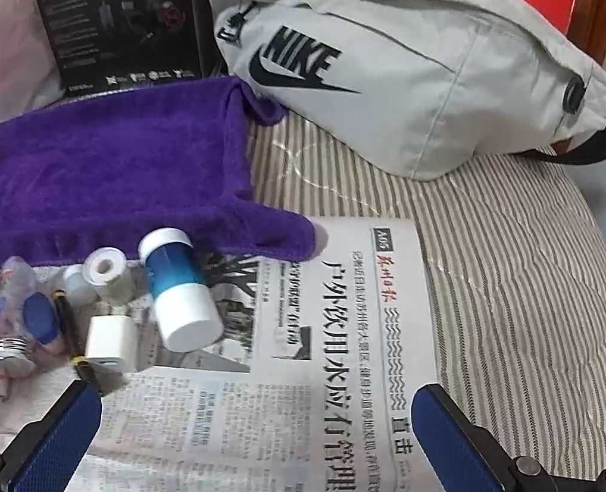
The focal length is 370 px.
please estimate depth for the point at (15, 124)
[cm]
Roughly 32.9 cm from the viewpoint.

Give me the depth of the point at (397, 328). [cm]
Estimated at 22.2 cm.

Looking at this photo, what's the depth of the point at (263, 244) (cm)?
Estimated at 25.1 cm.

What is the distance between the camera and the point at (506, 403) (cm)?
I'd estimate 19.8 cm.

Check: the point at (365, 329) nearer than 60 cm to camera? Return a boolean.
True

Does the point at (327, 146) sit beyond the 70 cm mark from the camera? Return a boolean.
False

